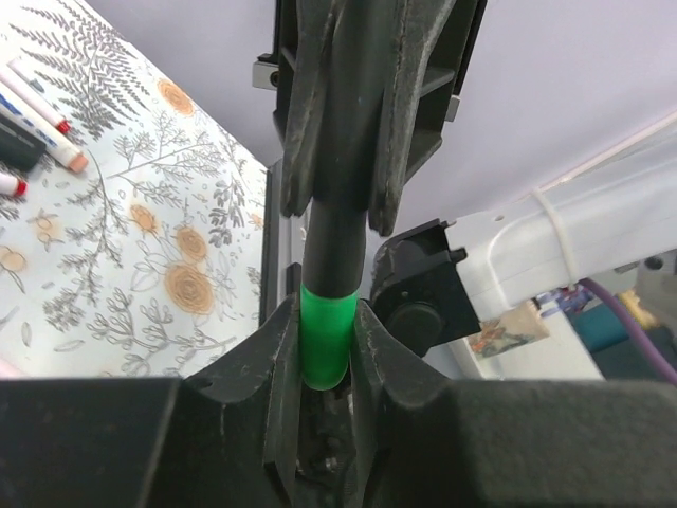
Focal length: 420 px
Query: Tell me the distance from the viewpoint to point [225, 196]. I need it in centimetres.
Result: Roughly 37.2 cm.
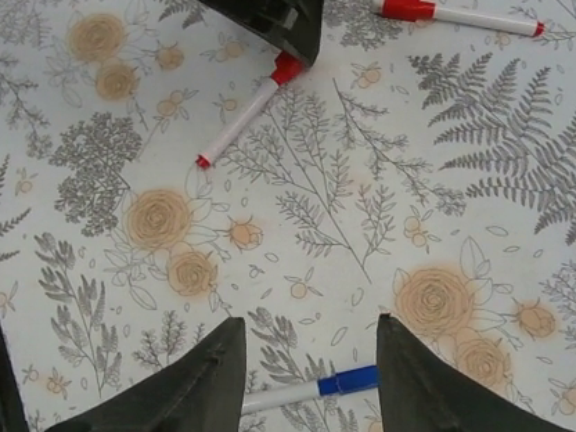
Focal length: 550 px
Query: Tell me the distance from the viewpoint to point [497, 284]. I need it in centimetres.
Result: Roughly 29.9 cm.
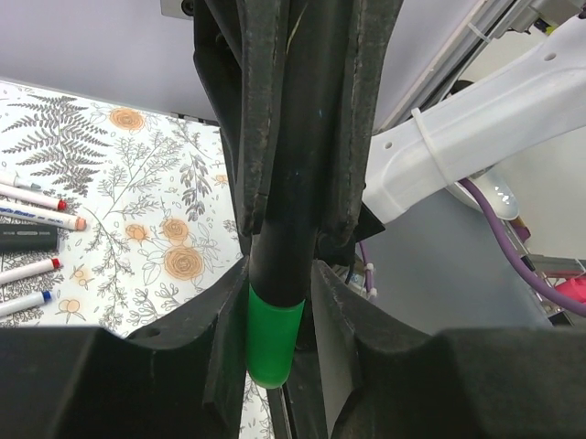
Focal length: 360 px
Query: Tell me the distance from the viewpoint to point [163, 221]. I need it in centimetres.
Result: Roughly 38.0 cm.
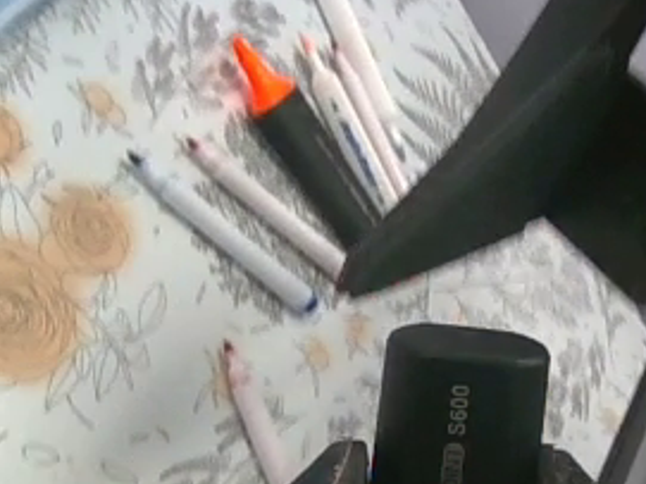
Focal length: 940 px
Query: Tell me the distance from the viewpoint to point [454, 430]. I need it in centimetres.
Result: Roughly 12.8 cm.
